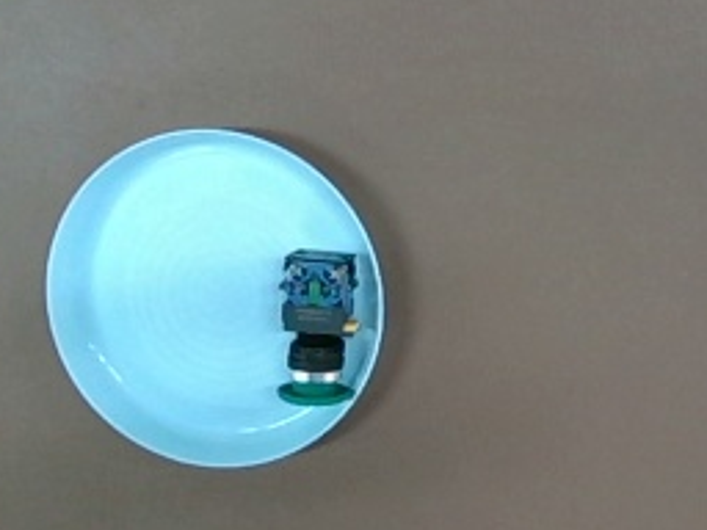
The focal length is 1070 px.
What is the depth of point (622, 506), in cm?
57.9
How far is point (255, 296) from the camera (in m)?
0.582
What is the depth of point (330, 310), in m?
0.552
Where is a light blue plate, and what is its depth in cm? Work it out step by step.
Location: (158, 271)
Opposite edges: (92, 175), (338, 421)
Size in pixels = √((338 − 92)² + (421 − 175)²) = 348 px
Actual size ≈ 18.5 cm
Distance = focal length × actual size / size in pixels = 1070 × 18.5 / 348 = 56.9 cm
